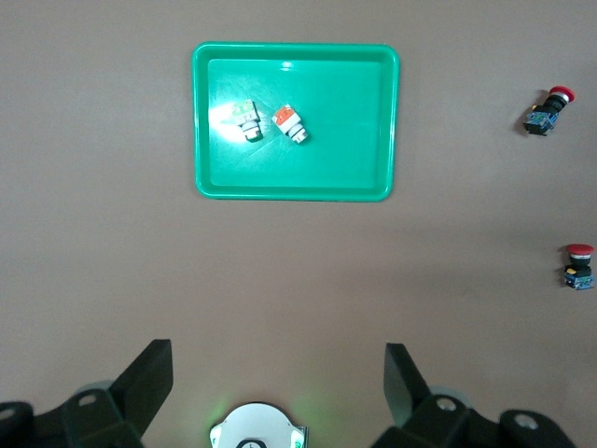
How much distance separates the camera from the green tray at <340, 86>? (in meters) 0.609 meters.
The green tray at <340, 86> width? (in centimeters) 33.3 centimeters.
